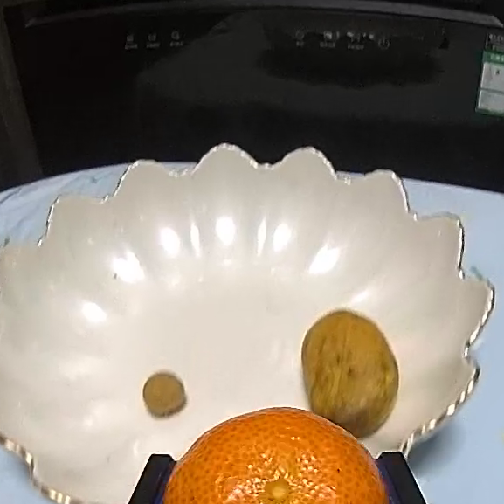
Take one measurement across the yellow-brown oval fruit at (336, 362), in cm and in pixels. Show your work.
Actual size ≈ 5.7 cm
Edge pixels: (303, 342), (396, 398)
Apparent size = √((396 − 303)² + (398 − 342)²) = 109 px
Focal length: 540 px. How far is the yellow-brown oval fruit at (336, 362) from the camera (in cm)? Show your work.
Distance from the camera = focal length × actual size / apparent size = 540 × 5.7 / 109 = 28.2 cm
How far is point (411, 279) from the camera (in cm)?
31.8
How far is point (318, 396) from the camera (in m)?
0.26
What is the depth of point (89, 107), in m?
0.58
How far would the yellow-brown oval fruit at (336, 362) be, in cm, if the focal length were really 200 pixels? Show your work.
Distance from the camera = focal length × actual size / apparent size = 200 × 5.7 / 109 = 10.5 cm
